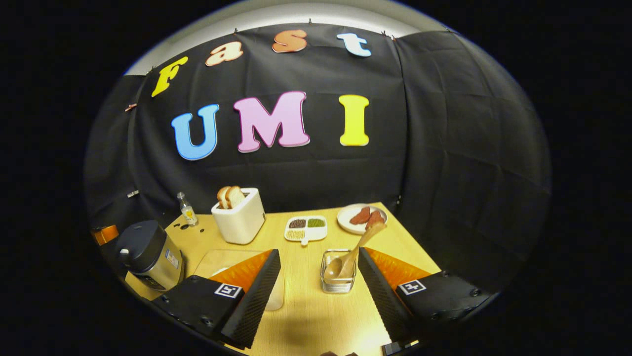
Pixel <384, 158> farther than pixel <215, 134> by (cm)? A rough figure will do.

19 cm

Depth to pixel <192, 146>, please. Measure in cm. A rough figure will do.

64 cm

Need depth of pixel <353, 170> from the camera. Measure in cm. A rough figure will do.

83 cm

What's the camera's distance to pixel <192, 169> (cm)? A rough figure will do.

68 cm

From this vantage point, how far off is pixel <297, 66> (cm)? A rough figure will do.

62 cm

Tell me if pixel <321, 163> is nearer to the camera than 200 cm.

Yes

